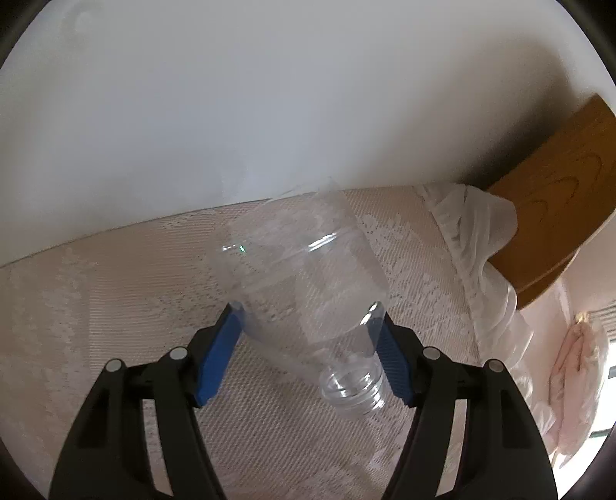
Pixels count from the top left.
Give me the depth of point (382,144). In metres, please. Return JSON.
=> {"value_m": 0.13}
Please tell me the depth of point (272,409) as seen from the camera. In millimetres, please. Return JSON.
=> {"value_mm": 98}
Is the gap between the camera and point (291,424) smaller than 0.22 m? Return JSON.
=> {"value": true}
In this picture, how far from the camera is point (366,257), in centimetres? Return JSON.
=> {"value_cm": 14}
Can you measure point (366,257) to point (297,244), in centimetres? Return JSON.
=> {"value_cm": 4}
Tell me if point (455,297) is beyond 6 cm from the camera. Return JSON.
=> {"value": true}
